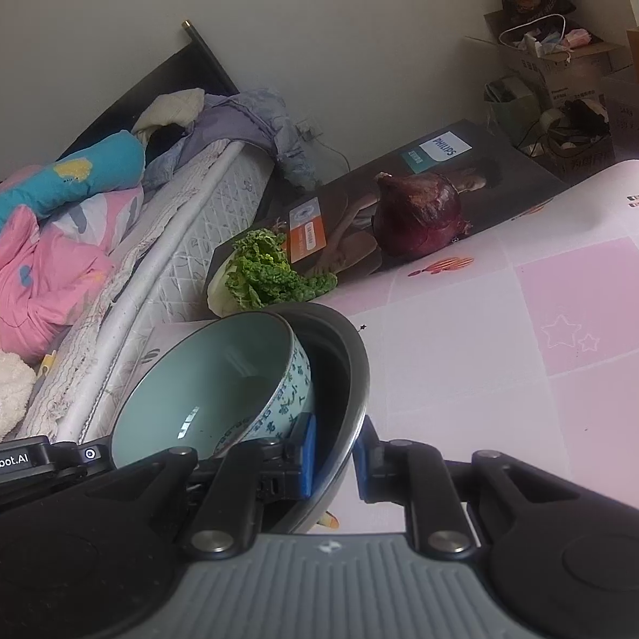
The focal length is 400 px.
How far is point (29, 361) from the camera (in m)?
0.607
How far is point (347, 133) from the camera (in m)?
1.578
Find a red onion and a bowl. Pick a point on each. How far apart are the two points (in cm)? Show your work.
Red onion: pixel (418, 215), depth ≈ 37.9 cm
Bowl: pixel (236, 380), depth ≈ 20.9 cm
Gap in the image plane ≈ 19.5 cm
Depth gap = 37.9 - 20.9 = 17.0 cm
Straight-line distance = √(gap in the image plane² + depth gap²) = √(19.5² + 17.0²) = 25.9 cm
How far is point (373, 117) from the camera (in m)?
1.521
